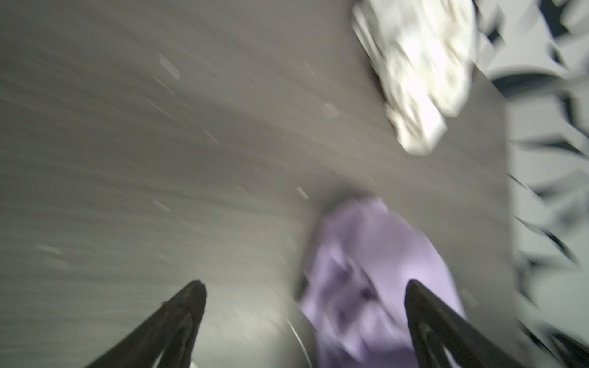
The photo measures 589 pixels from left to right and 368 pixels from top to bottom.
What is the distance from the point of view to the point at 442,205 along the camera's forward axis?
15.38 inches

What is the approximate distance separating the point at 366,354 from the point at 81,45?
33.9 centimetres

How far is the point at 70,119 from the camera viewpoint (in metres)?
0.155

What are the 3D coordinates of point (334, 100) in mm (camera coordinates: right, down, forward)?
(48, -100, 287)

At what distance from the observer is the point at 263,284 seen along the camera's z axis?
0.688 feet

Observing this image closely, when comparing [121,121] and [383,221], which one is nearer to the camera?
[121,121]

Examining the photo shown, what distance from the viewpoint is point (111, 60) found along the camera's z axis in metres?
0.171

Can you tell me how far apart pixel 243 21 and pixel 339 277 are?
283 mm

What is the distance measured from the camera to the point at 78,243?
14.9 cm

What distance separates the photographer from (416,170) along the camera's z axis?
0.362 meters

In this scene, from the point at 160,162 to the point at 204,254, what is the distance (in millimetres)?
86

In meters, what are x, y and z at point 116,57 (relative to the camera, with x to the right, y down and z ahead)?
(-0.155, -0.095, 0.173)

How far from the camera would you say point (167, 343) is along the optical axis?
0.069 metres

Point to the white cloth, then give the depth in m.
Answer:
(420,70), 0.297 m

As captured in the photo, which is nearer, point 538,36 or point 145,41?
point 145,41

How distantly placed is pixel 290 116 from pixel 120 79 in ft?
0.521

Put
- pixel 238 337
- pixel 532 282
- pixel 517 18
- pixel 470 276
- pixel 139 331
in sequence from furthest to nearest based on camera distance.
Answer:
pixel 532 282 → pixel 517 18 → pixel 470 276 → pixel 238 337 → pixel 139 331

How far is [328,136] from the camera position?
27.4 cm
